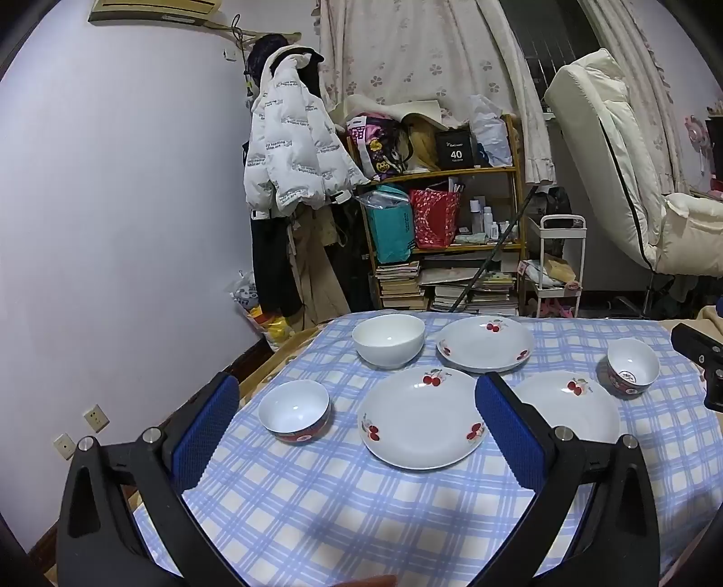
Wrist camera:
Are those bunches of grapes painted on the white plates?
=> No, they're red cherries or berries
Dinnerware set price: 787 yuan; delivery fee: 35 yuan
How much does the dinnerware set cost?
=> 787 yuan
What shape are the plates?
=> Round
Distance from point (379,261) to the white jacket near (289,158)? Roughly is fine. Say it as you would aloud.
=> fifty-nine centimetres
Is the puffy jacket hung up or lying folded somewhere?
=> The puffy jacket is hanging up by the wall.
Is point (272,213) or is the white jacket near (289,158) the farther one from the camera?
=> point (272,213)
